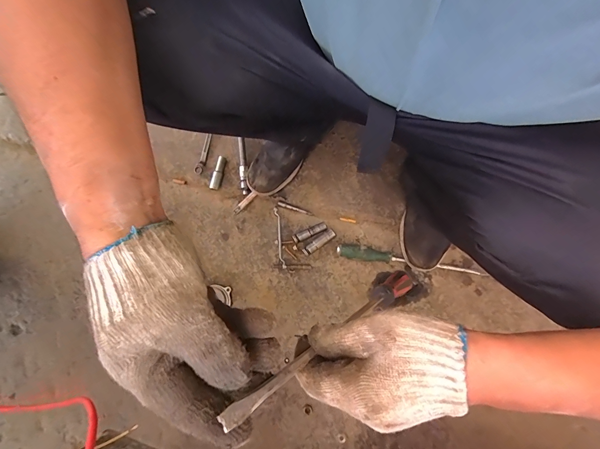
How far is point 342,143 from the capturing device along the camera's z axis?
2.256ft

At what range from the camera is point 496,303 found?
0.61 m

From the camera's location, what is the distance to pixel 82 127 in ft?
0.59

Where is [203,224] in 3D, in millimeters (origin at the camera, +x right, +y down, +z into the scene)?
(-218, 1, 673)

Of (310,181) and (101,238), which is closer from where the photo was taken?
(101,238)

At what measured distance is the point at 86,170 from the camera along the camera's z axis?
7.07 inches

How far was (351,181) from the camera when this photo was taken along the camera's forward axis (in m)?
0.66

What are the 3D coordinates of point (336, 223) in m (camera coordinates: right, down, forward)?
(0.080, -0.001, 0.667)

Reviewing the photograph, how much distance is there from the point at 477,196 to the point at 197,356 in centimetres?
28.5

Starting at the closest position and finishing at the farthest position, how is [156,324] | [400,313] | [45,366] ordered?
1. [156,324]
2. [400,313]
3. [45,366]

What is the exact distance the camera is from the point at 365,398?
204 mm

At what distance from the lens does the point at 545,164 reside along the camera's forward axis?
0.830 ft

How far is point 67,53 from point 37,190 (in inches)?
29.16

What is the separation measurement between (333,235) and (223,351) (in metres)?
0.48

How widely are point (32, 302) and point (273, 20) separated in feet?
2.44

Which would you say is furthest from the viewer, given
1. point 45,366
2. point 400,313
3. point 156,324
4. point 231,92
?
point 45,366

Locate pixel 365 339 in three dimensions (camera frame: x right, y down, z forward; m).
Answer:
(0.049, 0.087, 0.224)

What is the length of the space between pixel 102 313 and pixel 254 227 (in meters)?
0.50

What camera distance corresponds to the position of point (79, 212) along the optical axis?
0.18m

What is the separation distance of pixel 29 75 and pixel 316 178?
534mm

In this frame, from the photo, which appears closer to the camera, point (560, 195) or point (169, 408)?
point (169, 408)

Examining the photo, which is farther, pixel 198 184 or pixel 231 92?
pixel 198 184

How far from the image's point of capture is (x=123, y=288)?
17.3 centimetres
